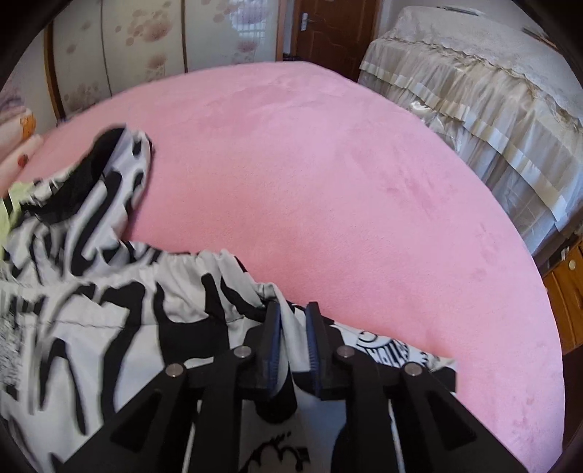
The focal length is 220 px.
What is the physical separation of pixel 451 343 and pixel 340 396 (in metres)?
0.115

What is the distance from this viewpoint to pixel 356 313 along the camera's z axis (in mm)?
136

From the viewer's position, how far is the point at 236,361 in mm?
71

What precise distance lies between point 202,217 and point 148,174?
11.5 centimetres

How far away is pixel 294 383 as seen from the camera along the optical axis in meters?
0.098

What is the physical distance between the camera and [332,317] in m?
0.133

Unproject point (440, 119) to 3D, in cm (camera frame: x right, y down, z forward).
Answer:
(62.2, -54.8, 66.1)

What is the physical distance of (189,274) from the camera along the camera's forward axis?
0.429 feet

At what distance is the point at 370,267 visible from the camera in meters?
0.157

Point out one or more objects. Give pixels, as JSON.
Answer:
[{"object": "wooden dresser", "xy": [568, 291]}]

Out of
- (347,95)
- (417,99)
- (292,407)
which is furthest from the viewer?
(417,99)

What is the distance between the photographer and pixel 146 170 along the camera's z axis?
19.2 cm

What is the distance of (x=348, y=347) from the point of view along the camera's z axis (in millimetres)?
80

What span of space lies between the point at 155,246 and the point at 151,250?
0.49 inches

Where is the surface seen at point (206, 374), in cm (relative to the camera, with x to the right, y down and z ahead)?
(-3.0, 4.5, 6.8)

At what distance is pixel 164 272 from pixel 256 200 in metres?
0.098

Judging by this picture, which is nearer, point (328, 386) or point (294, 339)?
point (328, 386)

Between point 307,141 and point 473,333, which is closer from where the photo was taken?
point 473,333
